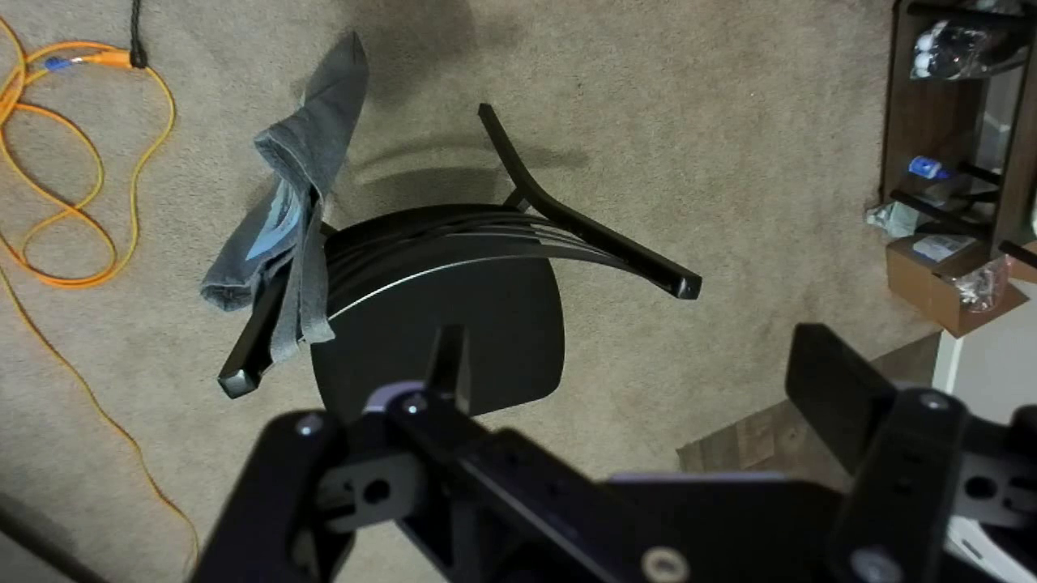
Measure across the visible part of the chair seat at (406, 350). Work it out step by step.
Physical size ≈ 44.9 cm
Endpoints: (314, 367), (563, 322)
Size in the image = √((563 − 314)² + (367 − 322)²) = 253 px
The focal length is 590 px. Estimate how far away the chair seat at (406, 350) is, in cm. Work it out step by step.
Distance from the camera = focal length × physical size / size in the image = 590 × 44.9 / 253 = 104.7 cm
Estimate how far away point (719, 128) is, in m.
1.54
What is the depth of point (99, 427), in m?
1.47
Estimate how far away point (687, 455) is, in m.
2.23
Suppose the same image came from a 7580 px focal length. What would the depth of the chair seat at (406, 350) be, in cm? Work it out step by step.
Distance from the camera = focal length × physical size / size in the image = 7580 × 44.9 / 253 = 1345.2 cm
